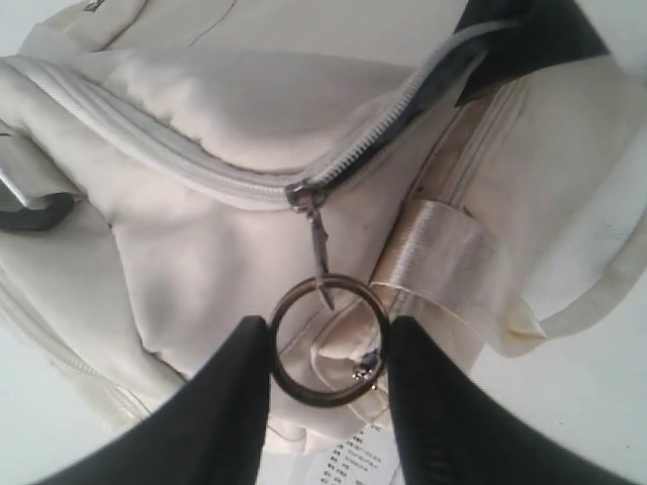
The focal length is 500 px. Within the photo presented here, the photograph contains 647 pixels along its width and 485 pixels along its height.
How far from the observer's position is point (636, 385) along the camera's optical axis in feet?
0.981

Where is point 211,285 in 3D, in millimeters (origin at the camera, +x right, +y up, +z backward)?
(-35, -21, -159)

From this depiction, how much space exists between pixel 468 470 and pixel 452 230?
0.448 feet

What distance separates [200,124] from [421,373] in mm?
112

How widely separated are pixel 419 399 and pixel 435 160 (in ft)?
0.431

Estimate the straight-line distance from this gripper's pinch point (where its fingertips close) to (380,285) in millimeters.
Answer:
65

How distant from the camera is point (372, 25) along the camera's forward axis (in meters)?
0.304

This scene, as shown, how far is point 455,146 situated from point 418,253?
0.161ft

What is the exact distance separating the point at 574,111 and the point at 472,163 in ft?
0.334

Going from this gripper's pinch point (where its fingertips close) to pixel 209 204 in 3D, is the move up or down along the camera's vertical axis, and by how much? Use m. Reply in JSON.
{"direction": "up", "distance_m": 0.037}

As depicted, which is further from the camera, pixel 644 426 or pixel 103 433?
pixel 103 433

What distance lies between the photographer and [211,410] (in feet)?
0.231

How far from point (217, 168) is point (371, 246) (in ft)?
0.188

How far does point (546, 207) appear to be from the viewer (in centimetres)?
26.8

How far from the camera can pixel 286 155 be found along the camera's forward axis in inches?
5.99

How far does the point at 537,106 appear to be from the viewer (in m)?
0.243

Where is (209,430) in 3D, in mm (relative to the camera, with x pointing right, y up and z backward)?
(-15, -28, -66)

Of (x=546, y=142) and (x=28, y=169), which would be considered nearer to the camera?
(x=28, y=169)

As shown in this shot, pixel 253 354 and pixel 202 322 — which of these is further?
pixel 202 322

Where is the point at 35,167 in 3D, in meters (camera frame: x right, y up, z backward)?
(-0.105, 0.019, -0.184)

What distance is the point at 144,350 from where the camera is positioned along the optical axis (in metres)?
0.157

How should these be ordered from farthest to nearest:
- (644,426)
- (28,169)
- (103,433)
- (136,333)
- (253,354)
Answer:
(103,433) > (644,426) > (28,169) > (136,333) > (253,354)

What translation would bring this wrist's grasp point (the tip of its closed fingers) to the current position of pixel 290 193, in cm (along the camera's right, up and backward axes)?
(-1.1, 4.0, -2.9)

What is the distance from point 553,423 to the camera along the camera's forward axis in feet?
0.989

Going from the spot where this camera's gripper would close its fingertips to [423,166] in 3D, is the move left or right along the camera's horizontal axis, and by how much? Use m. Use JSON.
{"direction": "right", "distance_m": 0.037}

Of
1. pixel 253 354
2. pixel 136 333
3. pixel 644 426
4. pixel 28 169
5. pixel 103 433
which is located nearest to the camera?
pixel 253 354

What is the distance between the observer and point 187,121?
163 millimetres
